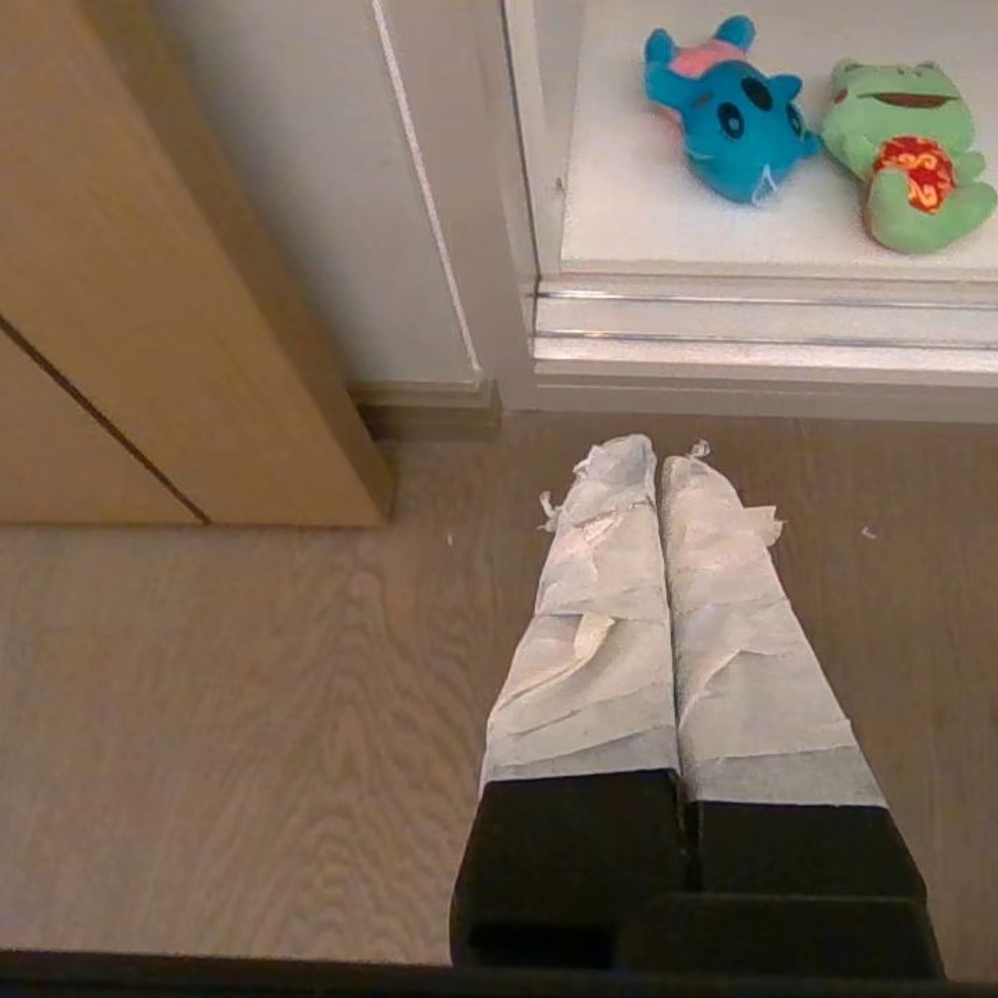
What is the maximum extent of the frog at (897,126)? Answer in cm. 17.7
how wide the frog at (897,126) is? Answer in cm. 11.3
Report the point-to-point distance between the frog at (897,126) and the blue plush toy at (749,136). Answer in cm. 12.6
What's the range from the camera to the frog at (897,126)? Answer in cm. 76.1
